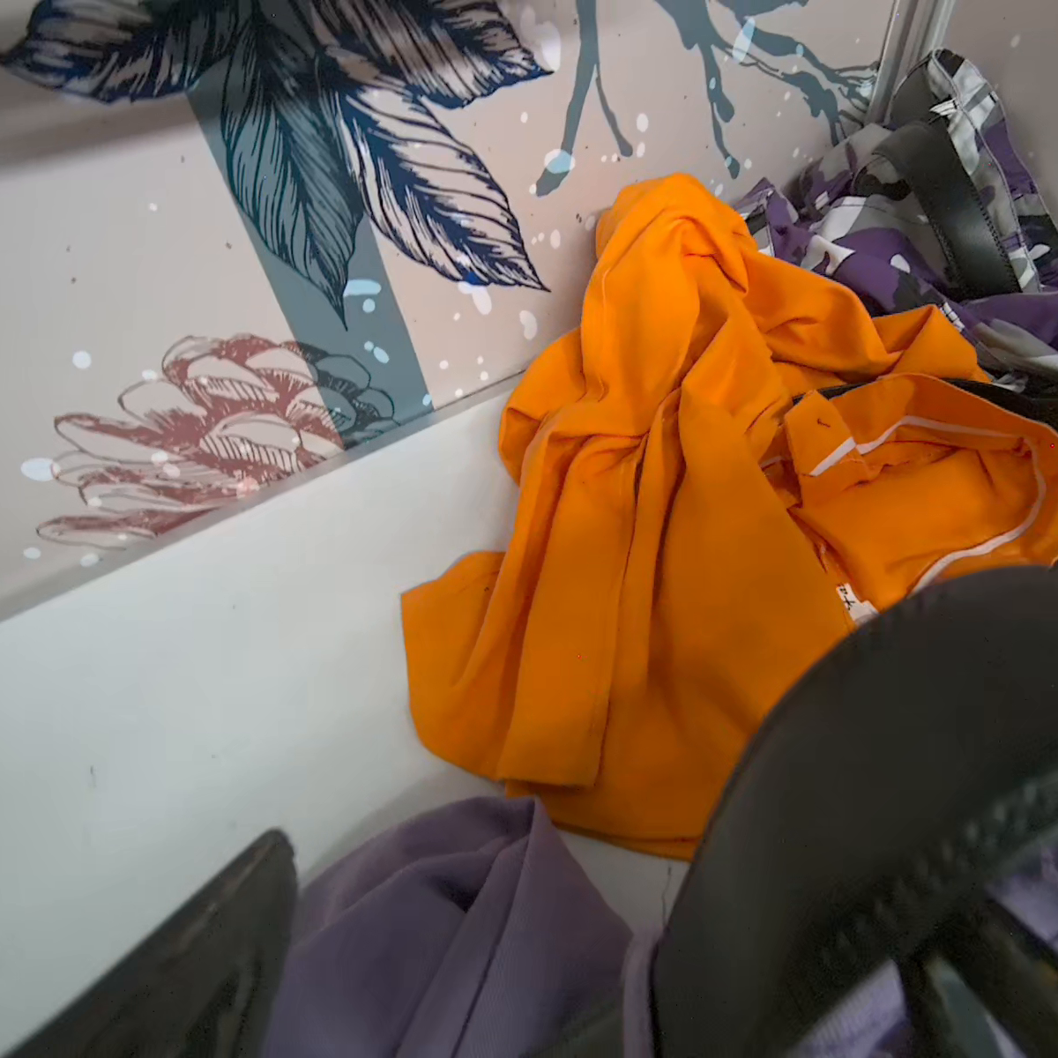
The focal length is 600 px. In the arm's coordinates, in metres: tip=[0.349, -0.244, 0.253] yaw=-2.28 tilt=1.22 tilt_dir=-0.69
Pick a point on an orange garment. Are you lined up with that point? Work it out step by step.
Orange garment: at (721, 509)
Where the gripper would land if lowered straight down: (604, 1019)
Error right in the image ≈ 0.076 m
Error up in the image ≈ 0.220 m
Image right, in the arm's axes = (cos(yaw), sin(yaw)) = (cos(-2.28), sin(-2.28)) = (-0.651, -0.759)
Image up, in the arm's axes = (-sin(yaw), cos(yaw)) = (0.759, -0.651)
Move = error right × image right + error up × image up = 0.076 × (-0.651, -0.759) + 0.220 × (0.759, -0.651) = (0.118, -0.201) m
Goal = tip + move = (0.349, -0.244) + (0.118, -0.201) = (0.467, -0.445) m
Distance to move = √(0.118² + (-0.201)²) = 0.233 m
Lined up (within 0.02 m)? 0.233 ≥ 0.02, so no
